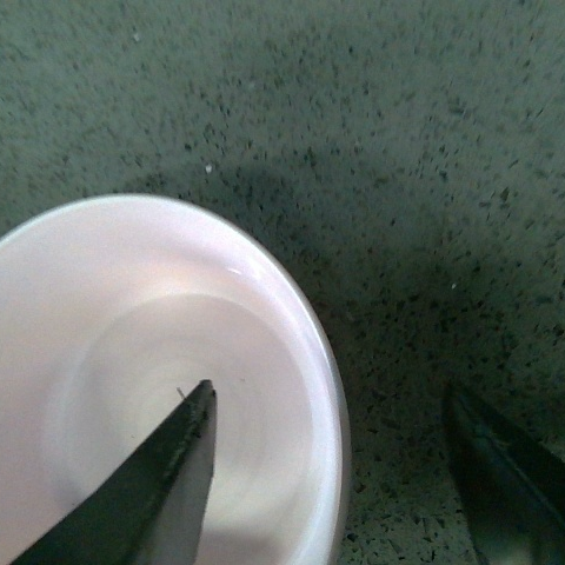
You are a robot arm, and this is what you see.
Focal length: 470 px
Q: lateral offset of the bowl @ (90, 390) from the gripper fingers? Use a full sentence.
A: The lateral move that lines the hand up with the bowl @ (90, 390) is 7.2 centimeters to the left.
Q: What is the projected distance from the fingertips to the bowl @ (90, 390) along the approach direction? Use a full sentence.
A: The forward offset of the bowl @ (90, 390) from the gripper's fingertips along the gripper's axis is 3.8 centimeters.
